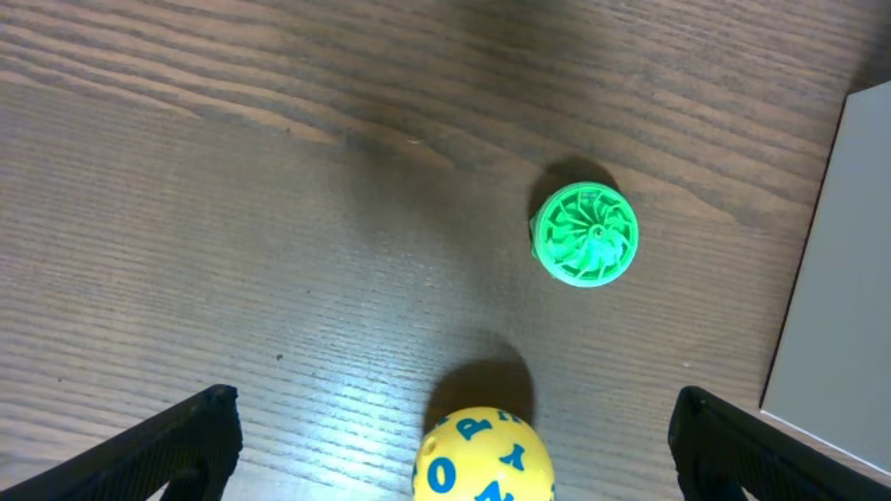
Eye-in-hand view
[request] Does a rightward nudge carry the green round toy toward the centre or away from the centre of the image?
[reply] away from the centre
[request] If a gradient fades the image to black at its bottom edge, which of the yellow ball or the green round toy would be dimmed more?
[reply] the yellow ball
[request] Is the green round toy closer to the right or left edge of the photo?
[reply] right
